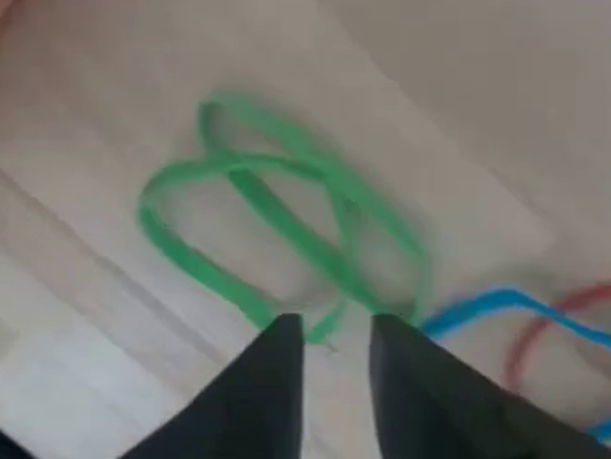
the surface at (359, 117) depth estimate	15cm.
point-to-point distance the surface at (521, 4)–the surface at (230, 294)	10cm.
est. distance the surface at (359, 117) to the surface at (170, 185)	5cm.
